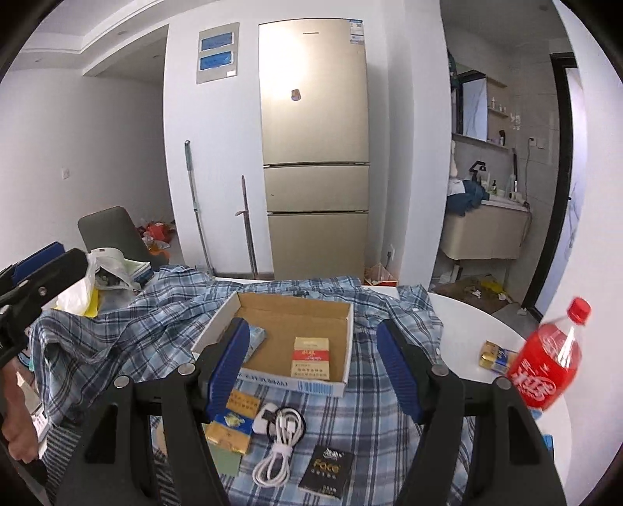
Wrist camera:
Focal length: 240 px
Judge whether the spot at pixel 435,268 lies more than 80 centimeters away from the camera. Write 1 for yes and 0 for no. 1
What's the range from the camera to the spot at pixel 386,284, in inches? 57.5 inches
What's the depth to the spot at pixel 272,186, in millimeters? 1156 millimeters
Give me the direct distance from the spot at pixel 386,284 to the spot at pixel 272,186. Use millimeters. 904 millimeters
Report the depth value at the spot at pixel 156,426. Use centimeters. 22.4 centimeters
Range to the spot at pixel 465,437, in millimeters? 199 millimeters
